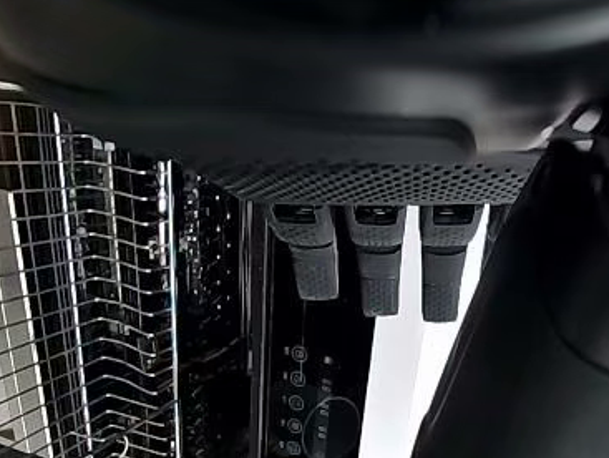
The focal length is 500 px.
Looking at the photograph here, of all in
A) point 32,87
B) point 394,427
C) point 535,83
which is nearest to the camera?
point 535,83

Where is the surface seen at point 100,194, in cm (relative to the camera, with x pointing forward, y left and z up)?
(50.9, 17.4, 2.6)

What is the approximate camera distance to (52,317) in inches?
21.88

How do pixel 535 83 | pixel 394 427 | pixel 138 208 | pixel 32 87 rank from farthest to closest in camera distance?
pixel 138 208 → pixel 394 427 → pixel 32 87 → pixel 535 83

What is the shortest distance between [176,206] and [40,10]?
440mm

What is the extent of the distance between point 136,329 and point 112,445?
14.1 cm

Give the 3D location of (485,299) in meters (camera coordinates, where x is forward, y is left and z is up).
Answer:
(0.068, -0.026, -0.010)

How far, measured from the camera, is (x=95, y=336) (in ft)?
1.792

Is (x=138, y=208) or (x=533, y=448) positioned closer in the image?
(x=533, y=448)

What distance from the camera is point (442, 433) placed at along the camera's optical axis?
0.076 metres

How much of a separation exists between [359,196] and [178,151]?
36 millimetres

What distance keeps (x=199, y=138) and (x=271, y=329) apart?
15.89 inches

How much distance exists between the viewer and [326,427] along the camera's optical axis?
0.455m

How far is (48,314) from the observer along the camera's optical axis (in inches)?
21.91

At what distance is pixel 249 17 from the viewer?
0.181 feet

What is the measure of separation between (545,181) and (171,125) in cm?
4.7

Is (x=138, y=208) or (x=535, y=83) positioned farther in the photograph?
(x=138, y=208)

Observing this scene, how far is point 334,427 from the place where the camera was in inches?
17.75

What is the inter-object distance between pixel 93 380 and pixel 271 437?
0.641 ft

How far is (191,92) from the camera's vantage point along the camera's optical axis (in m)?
0.064

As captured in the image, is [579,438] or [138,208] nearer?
[579,438]

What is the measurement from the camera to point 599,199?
2.11 inches

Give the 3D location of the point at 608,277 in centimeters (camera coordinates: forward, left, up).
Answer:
(5.2, -3.4, -0.5)
